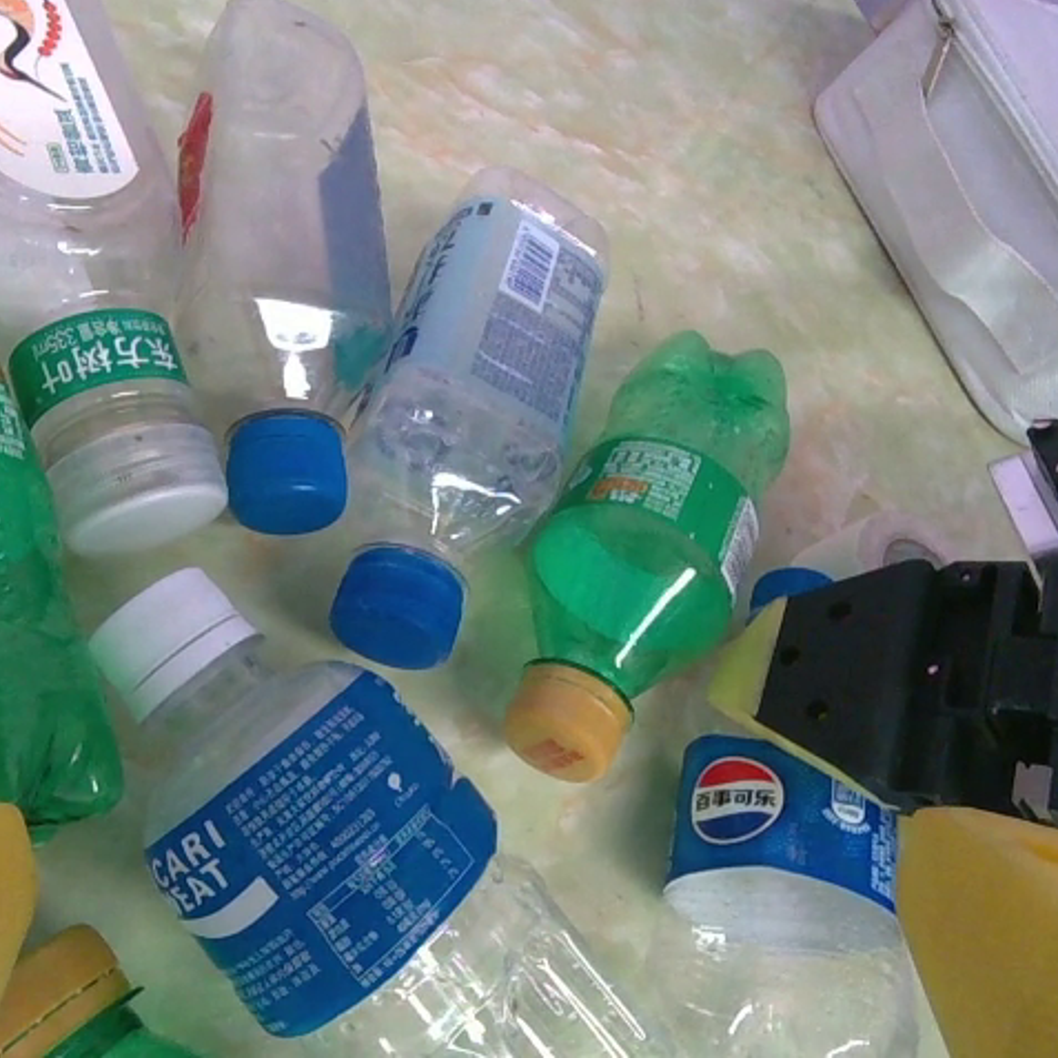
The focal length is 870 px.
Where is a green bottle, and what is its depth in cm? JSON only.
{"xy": [642, 548], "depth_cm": 23.6}
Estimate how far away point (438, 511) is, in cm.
22.4
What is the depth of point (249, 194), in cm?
23.3
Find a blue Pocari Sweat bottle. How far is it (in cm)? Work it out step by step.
Pixel: (322, 848)
Edge pixels: (217, 964), (465, 777)
Span in the image = √((465 − 217)² + (964 − 777)²) = 311 px
True span ≈ 6.0 cm
Distance = focal length × true span ÷ span in the image = 870 × 6.0 ÷ 311 = 16.8 cm
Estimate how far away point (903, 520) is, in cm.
32.7
